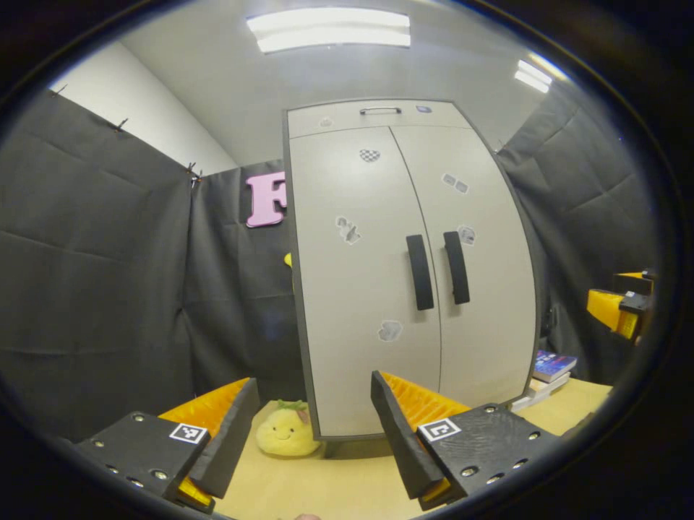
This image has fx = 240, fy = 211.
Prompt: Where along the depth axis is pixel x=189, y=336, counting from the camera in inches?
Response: It's 35.4 inches away.

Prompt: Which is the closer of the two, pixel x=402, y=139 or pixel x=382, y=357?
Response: It's pixel x=382, y=357.

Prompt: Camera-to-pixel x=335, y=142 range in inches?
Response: I'd say 20.1 inches.

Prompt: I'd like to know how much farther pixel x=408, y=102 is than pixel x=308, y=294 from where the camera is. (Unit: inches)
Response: Close to 3.4 inches.

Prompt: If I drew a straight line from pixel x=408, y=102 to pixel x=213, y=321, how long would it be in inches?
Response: ~50.8 inches

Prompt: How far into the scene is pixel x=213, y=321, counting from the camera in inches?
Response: The depth is 37.4 inches.

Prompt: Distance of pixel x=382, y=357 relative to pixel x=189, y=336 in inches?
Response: 39.8 inches

